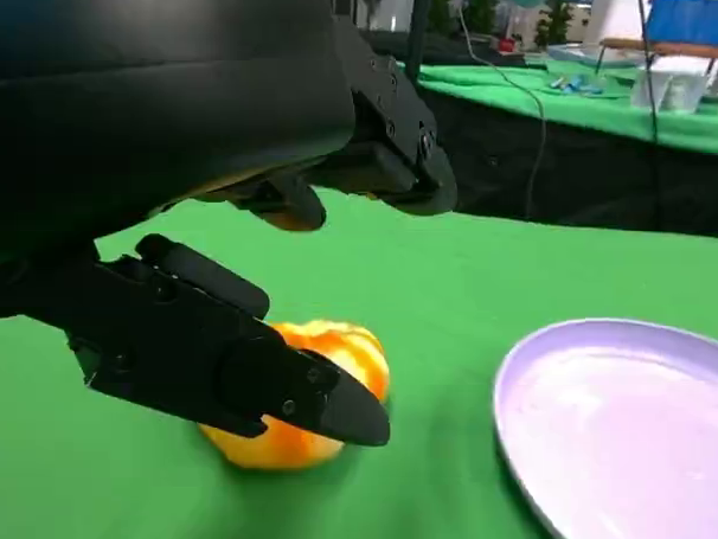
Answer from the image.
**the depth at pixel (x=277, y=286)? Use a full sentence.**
As far as I can tell, pixel (x=277, y=286) is 0.366 m from the camera.

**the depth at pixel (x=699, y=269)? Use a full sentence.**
As far as I can tell, pixel (x=699, y=269) is 0.429 m from the camera.

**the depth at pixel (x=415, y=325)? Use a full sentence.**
As far as I can tell, pixel (x=415, y=325) is 0.329 m from the camera.

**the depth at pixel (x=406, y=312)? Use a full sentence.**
As far as I can tell, pixel (x=406, y=312) is 0.345 m from the camera.

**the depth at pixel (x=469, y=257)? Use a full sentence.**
As far as I can tell, pixel (x=469, y=257) is 0.430 m from the camera.

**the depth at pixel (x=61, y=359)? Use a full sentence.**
As far as I can tell, pixel (x=61, y=359) is 0.275 m from the camera.

